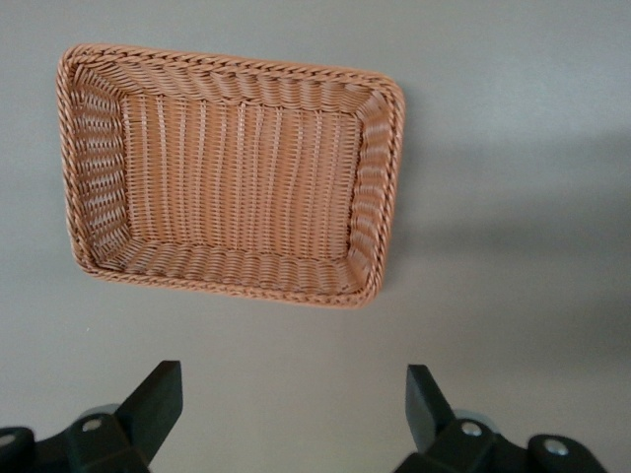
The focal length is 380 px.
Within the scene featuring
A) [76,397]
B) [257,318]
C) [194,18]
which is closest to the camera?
[194,18]

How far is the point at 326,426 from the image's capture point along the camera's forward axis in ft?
1.753

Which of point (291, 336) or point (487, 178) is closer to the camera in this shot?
point (487, 178)

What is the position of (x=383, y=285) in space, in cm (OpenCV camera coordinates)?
(8.0, 5.6, 47.8)

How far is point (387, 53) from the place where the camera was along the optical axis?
1.345ft

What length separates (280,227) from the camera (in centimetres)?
46.2

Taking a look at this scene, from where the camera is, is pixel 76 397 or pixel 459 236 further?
pixel 76 397

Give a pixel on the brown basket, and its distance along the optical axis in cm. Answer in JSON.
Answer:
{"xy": [89, 177], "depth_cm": 41.7}

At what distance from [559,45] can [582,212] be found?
0.187 m

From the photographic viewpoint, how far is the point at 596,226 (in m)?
0.449

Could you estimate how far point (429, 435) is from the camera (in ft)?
0.386

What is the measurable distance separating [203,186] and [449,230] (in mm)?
297

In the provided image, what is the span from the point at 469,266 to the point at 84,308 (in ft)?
1.645

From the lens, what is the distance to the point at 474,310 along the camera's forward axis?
482 millimetres

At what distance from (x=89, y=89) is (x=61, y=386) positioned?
410 mm

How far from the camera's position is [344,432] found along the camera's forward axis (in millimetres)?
536

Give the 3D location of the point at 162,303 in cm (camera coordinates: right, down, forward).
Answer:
(-20.4, 8.1, 49.7)

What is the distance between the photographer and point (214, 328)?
50.3 cm
